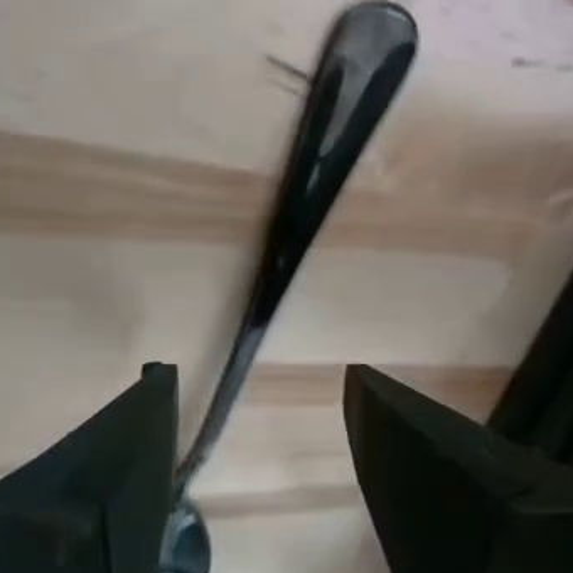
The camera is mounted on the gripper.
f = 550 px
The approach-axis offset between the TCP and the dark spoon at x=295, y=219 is 1.2 centimeters.
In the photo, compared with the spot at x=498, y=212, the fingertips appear lower.
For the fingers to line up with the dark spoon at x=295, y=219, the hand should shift 0.4 centimeters to the right.
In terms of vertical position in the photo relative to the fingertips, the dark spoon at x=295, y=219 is further up.
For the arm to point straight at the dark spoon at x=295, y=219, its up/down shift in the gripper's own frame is 3.2 centimeters up.
